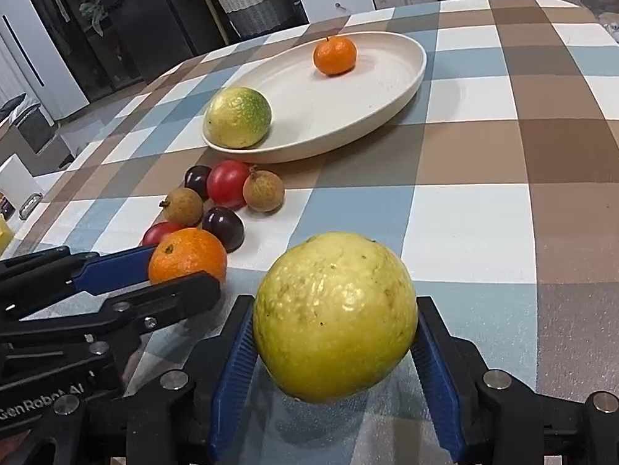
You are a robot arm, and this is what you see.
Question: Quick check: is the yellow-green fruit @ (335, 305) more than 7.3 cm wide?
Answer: No

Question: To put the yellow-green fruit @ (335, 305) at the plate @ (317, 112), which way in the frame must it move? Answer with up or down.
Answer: Up

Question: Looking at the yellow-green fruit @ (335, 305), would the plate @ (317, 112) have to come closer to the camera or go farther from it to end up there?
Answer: Closer

